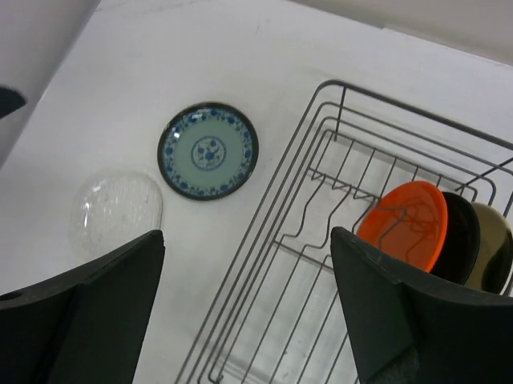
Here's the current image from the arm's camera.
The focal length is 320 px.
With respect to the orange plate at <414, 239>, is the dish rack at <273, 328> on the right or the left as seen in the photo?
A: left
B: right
A
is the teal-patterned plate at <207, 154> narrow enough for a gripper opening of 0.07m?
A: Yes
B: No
B
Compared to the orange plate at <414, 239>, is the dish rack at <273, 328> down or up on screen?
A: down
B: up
A
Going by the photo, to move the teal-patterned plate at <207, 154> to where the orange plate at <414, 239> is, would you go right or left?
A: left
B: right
B
